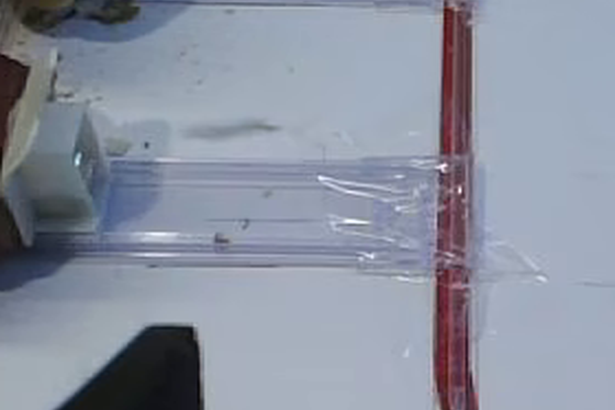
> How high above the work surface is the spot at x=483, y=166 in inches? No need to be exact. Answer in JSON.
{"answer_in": 0}
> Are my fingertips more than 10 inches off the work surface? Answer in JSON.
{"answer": false}
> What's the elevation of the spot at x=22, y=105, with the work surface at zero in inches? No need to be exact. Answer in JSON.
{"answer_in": 2}
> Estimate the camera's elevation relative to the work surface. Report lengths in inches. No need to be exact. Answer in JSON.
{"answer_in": 11}
